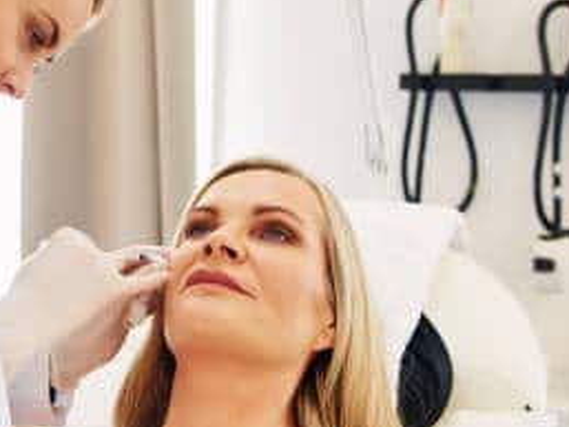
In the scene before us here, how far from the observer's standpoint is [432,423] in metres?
1.49

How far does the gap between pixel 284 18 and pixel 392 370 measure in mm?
1099

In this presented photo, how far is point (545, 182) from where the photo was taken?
2.13m

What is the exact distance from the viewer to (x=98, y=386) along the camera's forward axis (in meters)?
1.57

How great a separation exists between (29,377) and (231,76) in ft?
4.15

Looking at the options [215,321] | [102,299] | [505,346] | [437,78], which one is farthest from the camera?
[437,78]

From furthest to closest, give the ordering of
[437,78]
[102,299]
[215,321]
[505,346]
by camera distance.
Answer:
[437,78], [505,346], [215,321], [102,299]

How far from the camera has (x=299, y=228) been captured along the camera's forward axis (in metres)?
1.38

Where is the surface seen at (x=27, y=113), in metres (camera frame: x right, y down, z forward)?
(-0.58, -0.23, 2.30)

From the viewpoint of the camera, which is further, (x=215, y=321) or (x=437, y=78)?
(x=437, y=78)

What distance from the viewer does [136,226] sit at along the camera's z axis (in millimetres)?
2225

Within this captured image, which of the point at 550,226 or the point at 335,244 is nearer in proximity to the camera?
the point at 335,244

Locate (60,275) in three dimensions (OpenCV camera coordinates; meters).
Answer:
(-0.21, 0.06, 0.97)

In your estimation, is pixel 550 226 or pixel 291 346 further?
pixel 550 226

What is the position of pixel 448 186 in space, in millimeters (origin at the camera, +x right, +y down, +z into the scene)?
(337, -56, 2207)

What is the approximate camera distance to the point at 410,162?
7.30 ft

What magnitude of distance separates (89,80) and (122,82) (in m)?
0.14

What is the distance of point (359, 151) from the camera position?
2280mm

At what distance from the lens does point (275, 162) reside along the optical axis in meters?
1.47

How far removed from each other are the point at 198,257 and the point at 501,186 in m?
1.01

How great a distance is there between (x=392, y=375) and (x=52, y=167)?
3.77 ft

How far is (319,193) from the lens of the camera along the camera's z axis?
1.43 metres

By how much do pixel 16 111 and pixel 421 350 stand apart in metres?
1.57
